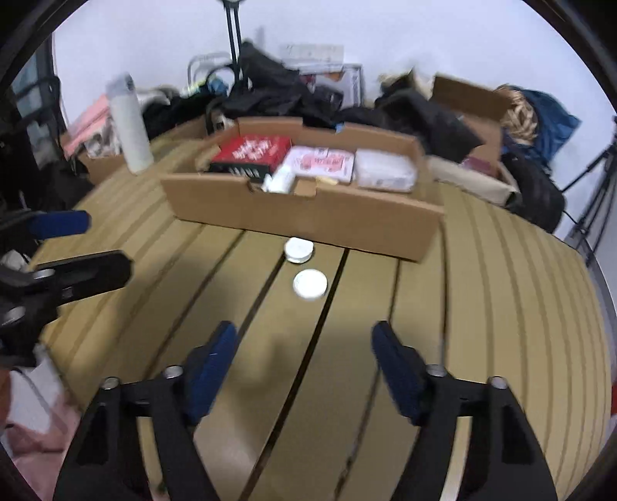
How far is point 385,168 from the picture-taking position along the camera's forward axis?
0.29 metres

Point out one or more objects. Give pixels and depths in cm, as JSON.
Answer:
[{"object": "slatted tan counter", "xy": [481, 308], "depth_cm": 19.6}, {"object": "shallow cardboard tray", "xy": [301, 214], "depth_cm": 22.6}]

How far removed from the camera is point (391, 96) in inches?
13.49

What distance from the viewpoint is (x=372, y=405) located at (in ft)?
0.48

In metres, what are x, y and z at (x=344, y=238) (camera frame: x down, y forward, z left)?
(-0.023, 0.236, -0.040)

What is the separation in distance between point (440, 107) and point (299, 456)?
19.94 inches

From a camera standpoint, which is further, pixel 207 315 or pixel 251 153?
pixel 251 153

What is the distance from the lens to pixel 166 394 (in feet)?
0.18

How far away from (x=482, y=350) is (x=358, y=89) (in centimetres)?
79.8

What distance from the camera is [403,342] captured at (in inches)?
7.10

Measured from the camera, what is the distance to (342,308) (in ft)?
0.66

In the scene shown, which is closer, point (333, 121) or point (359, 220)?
point (359, 220)

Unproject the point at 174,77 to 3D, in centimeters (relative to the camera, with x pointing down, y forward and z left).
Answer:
(-92.1, 78.2, 64.9)

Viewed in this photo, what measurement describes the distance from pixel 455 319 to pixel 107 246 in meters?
0.44

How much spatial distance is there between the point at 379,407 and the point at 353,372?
36 millimetres

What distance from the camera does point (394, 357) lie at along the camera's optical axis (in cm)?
8.2

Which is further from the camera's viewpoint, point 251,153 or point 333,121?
point 333,121

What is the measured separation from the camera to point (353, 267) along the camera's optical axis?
9.08 inches
